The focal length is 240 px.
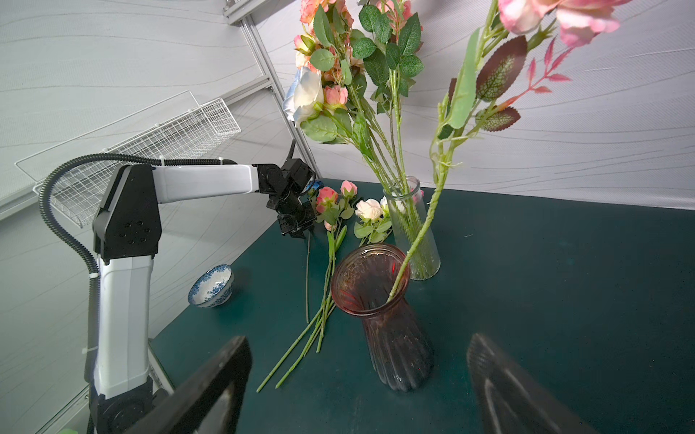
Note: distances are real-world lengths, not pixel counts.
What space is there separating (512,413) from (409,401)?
37.7 centimetres

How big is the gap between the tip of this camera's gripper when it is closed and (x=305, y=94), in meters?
0.33

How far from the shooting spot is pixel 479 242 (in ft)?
1.81

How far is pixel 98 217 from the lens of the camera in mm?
334

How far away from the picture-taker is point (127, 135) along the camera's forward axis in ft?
2.06

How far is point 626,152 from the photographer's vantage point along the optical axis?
460 mm

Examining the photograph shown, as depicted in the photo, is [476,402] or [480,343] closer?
[480,343]

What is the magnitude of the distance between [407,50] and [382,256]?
0.965 feet

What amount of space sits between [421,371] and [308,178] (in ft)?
1.50

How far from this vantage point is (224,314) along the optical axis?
0.62m

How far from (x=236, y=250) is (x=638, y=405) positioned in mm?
937

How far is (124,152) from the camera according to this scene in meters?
0.61

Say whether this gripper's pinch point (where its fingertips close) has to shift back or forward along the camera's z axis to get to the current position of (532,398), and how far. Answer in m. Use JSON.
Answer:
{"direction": "back", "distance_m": 0.033}

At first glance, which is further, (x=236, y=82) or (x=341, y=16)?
(x=236, y=82)

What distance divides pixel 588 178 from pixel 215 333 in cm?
90.1

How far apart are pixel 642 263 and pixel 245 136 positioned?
1.02 metres

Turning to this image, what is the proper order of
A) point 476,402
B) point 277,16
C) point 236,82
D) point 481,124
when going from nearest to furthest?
point 481,124, point 476,402, point 277,16, point 236,82

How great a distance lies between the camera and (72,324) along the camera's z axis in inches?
23.03

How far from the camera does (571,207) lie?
547 millimetres

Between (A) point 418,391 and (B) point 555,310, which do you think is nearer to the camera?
(A) point 418,391

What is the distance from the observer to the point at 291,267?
67.9 cm

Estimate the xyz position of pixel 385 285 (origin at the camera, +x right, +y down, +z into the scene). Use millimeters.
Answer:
(42, 93, 329)

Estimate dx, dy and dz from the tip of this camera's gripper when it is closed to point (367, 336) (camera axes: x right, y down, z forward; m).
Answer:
(0.016, 0.106, 0.234)

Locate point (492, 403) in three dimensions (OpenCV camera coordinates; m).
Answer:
(0.043, 0.056, 0.076)

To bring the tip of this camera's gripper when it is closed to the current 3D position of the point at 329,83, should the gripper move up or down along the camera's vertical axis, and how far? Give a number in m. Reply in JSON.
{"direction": "up", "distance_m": 0.235}

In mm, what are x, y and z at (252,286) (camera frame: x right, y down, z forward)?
(-280, 190, 665)

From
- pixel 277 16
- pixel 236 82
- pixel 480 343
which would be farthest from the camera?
pixel 236 82
